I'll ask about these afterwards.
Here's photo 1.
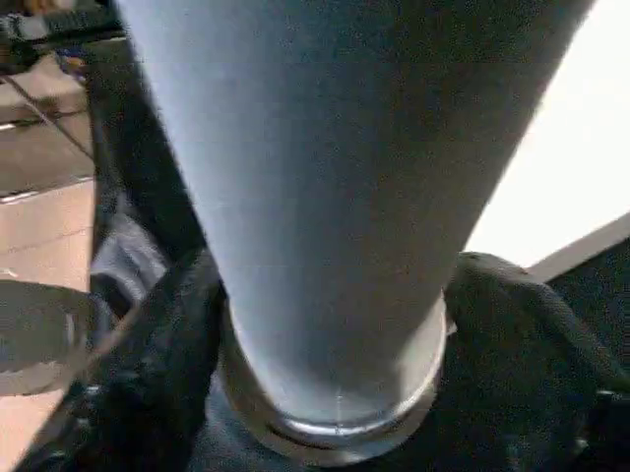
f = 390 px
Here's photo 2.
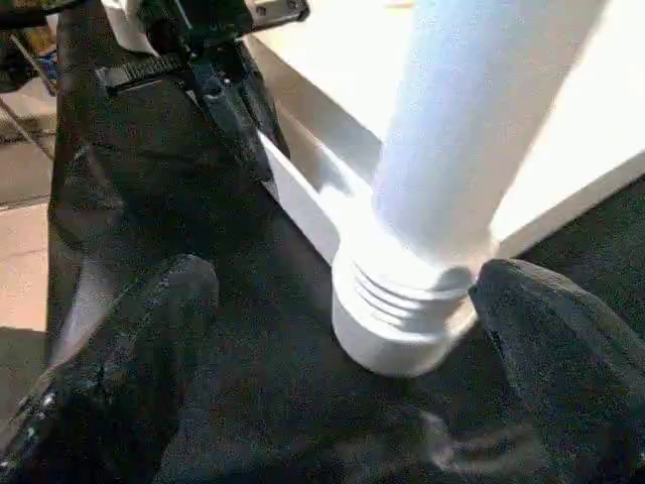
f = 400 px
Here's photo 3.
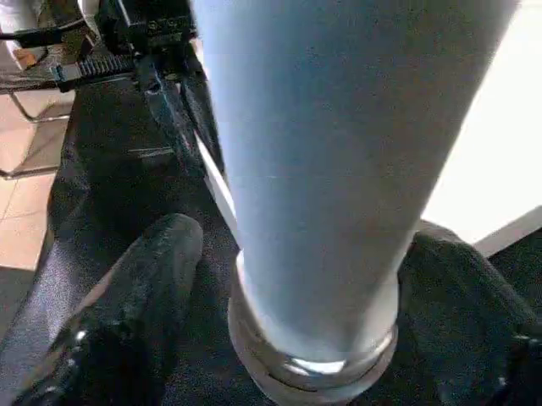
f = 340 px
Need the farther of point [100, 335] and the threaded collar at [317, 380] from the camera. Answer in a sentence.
The threaded collar at [317, 380] is farther.
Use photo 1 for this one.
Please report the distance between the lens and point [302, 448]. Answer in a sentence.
The camera is 91 mm from point [302, 448].
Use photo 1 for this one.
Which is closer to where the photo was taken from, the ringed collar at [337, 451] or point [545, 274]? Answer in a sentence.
It's the ringed collar at [337, 451].
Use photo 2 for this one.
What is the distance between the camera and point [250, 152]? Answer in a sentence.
I'd estimate 213 mm.
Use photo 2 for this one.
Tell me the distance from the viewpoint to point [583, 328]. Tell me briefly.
Maybe 68 mm.
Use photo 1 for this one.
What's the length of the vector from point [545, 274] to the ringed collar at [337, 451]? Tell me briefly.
About 89 mm apart.
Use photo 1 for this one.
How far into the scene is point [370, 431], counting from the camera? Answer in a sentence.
It's roughly 90 mm from the lens.
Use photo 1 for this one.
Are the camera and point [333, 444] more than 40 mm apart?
yes
